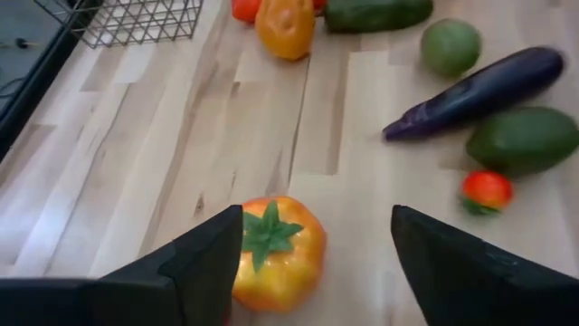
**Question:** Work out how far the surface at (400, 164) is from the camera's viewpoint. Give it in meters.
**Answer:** Around 0.266m.

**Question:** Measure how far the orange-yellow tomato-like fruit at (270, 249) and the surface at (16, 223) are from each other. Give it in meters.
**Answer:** Around 0.305m.

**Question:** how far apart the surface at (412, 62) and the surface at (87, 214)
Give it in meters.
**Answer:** Around 0.377m.

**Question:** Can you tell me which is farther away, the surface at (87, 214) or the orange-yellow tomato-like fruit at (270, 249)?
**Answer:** The surface at (87, 214).

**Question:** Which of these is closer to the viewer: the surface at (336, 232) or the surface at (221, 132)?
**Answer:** The surface at (336, 232).

